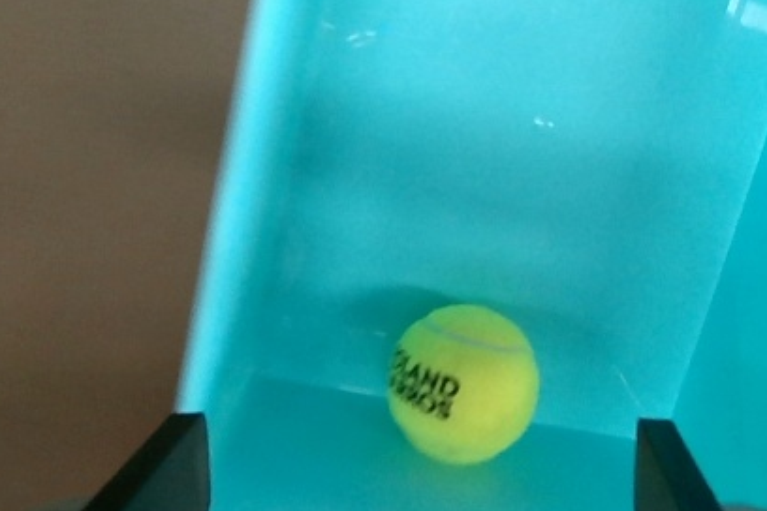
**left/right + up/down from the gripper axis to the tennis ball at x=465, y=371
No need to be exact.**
1 centimeter right, then 4 centimeters down.

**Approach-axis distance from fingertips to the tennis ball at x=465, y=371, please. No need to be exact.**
14 centimeters forward.

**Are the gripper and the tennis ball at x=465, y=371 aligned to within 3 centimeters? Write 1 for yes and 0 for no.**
0

